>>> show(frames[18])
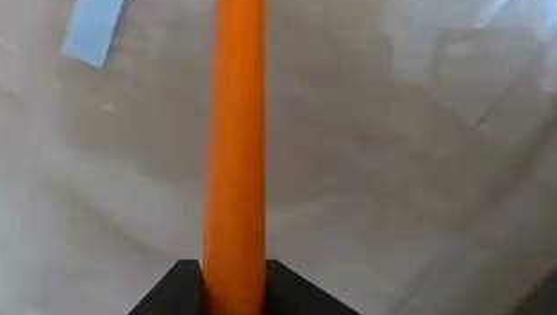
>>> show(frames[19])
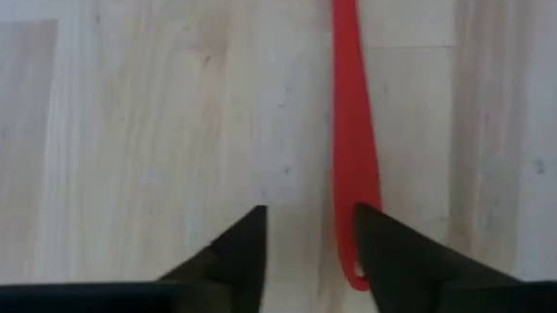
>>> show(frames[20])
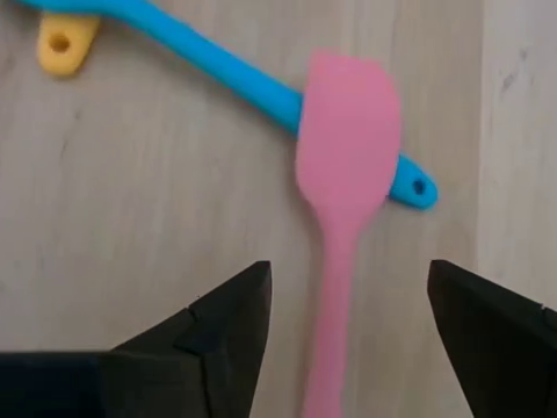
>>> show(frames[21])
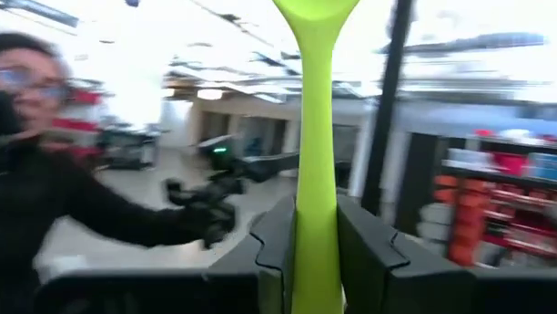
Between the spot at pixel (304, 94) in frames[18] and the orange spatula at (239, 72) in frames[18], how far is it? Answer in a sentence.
In the real scene, the orange spatula at (239, 72) in frames[18] and the spot at pixel (304, 94) in frames[18] are separated by 3.8 cm, point to point.
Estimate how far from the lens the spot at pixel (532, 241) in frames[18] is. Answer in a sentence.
The spot at pixel (532, 241) in frames[18] sits 13.8 cm from the camera.
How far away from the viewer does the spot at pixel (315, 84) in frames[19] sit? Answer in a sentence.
The distance between the camera and the spot at pixel (315, 84) in frames[19] comes out to 12.8 cm.
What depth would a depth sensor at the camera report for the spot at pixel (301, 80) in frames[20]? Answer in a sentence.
Measured from the camera, the spot at pixel (301, 80) in frames[20] is 15.7 cm away.
